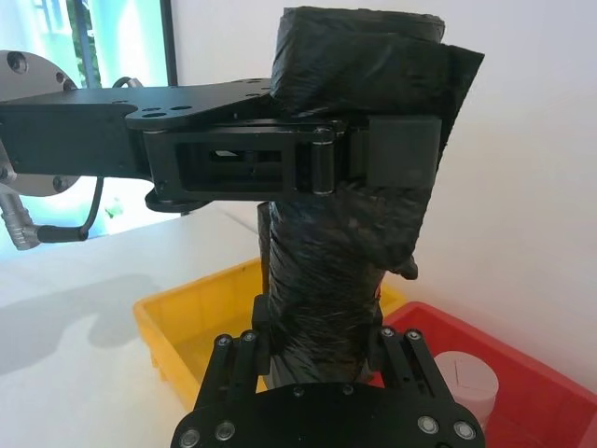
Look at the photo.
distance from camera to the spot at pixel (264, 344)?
I'd estimate 0.149 meters.
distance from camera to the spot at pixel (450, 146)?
I'd estimate 0.378 meters.
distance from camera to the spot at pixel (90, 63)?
I'd estimate 1.929 meters.
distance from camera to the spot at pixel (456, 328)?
I'd estimate 0.358 meters.
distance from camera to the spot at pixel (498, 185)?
I'd estimate 0.351 meters.
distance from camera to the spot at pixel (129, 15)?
I'd estimate 1.517 meters.
